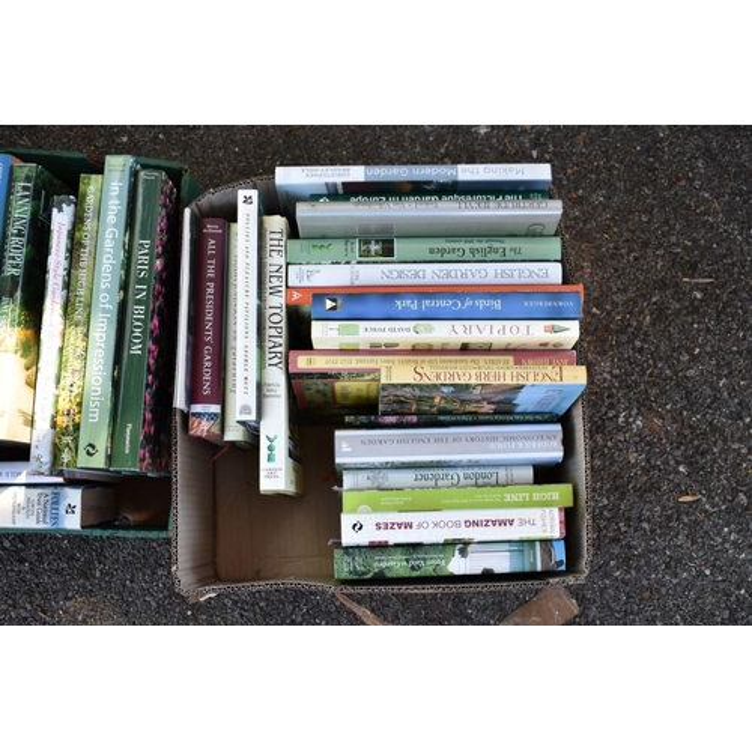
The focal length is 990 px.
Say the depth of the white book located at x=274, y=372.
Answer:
about 98.0 cm
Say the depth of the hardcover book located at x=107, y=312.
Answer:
about 98.5 cm
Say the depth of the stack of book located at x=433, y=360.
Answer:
about 95.6 cm
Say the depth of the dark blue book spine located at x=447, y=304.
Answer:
about 93.9 cm
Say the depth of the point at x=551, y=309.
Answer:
about 93.5 cm
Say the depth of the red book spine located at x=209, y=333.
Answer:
about 99.2 cm
